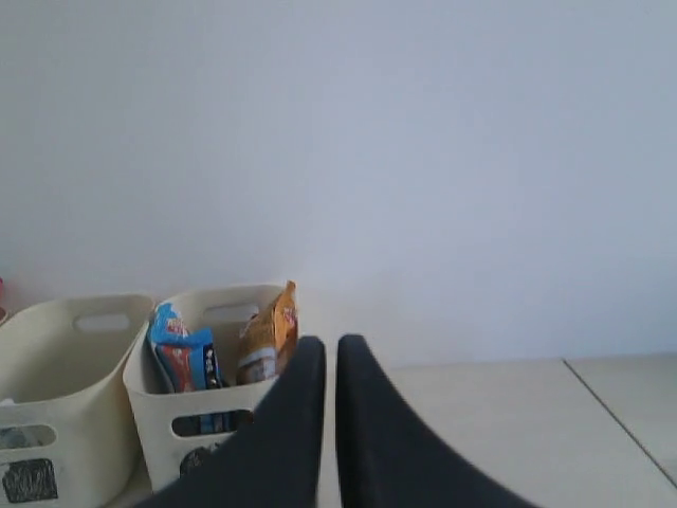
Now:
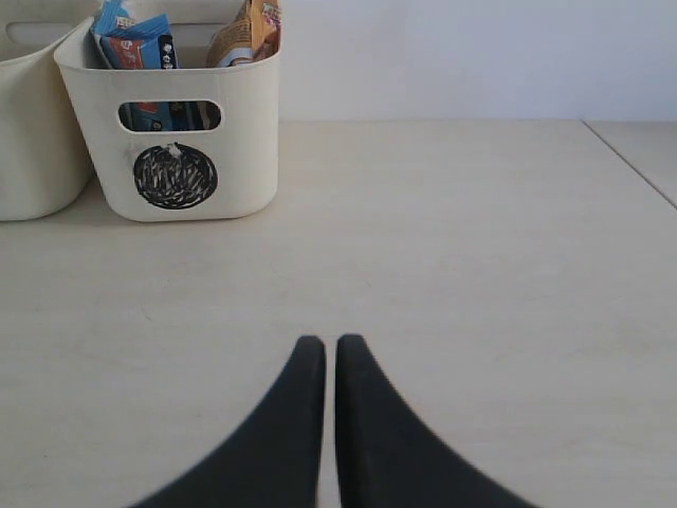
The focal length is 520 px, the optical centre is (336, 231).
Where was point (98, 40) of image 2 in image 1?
[154, 348]
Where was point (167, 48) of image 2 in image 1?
[209, 353]
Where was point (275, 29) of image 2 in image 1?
[294, 324]
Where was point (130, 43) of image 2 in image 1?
[180, 351]
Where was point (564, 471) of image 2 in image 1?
out of view
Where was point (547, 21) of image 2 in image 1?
[516, 282]
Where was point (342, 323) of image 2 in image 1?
out of view
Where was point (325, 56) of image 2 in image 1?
[335, 321]
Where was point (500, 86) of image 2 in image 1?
[487, 332]
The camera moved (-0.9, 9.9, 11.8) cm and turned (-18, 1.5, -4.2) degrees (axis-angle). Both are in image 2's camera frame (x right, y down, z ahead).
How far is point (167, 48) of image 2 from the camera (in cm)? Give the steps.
In image 1: (209, 353)
Lens distortion: small
Corrected for the turn = (209, 353) rotated by (18, -1.5, 4.2) degrees = (195, 178)
Shift in y = 178 - 48 = 130 px
Pixels from centre = 178 - 231 = -53 px
Depth = (focal length * move down - pixels from centre * move ahead) / shift = (520 * 9.9 - (-53) * 11.8) / 130 = (5148 - (-625.4)) / 130 = 5773.4 / 130 = 44.4 cm
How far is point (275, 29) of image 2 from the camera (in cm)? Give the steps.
In image 1: (294, 324)
Lens distortion: small
Corrected for the turn = (294, 324) rotated by (18, -1.5, 4.2) degrees = (280, 156)
Shift in y = 156 - 29 = 127 px
Pixels from centre = 156 - 231 = -75 px
Depth = (focal length * move down - pixels from centre * move ahead) / shift = (520 * 9.9 - (-75) * 11.8) / 127 = (5148 - (-885)) / 127 = 6033 / 127 = 47.5 cm
